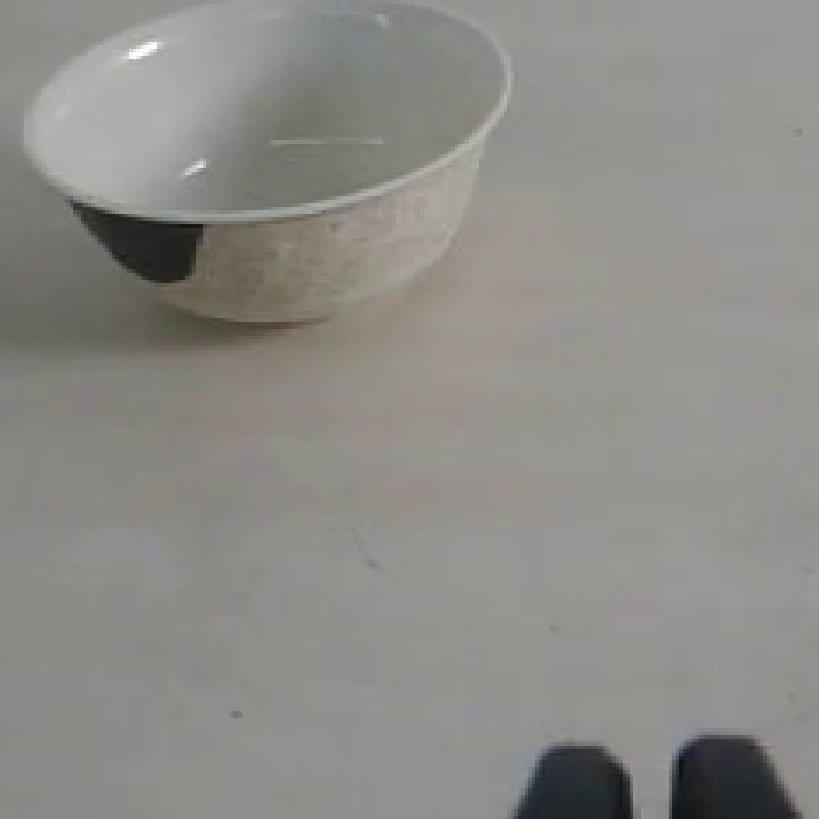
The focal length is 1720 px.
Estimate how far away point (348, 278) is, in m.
0.435
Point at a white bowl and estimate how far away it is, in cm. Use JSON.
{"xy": [267, 159], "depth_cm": 50.3}
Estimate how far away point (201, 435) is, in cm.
42.8
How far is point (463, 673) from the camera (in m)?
0.360
